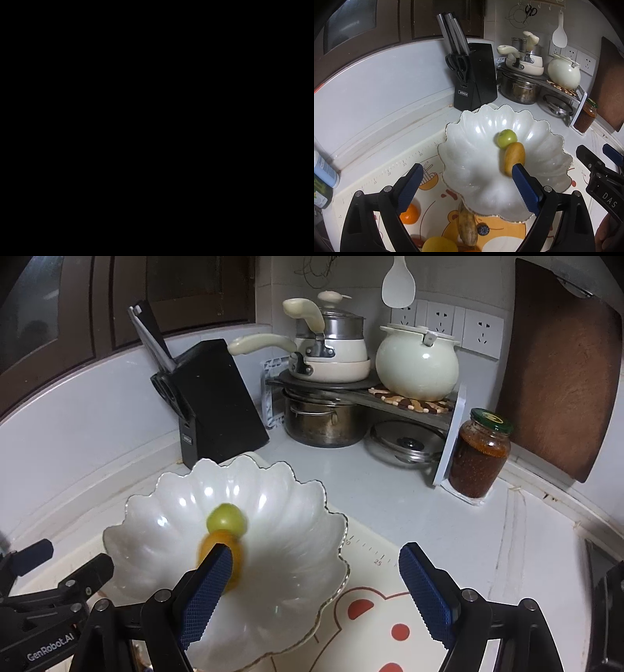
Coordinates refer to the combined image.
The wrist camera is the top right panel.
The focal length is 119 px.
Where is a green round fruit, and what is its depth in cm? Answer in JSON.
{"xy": [507, 138], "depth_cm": 26.5}
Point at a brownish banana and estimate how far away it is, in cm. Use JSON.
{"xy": [468, 227], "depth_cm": 14.5}
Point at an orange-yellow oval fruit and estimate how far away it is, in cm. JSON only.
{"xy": [513, 158], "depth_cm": 22.8}
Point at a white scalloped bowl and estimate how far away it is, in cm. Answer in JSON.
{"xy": [478, 139], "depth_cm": 29.9}
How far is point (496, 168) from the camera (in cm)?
24.5
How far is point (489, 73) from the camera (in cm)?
35.0
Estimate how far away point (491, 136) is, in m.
0.311
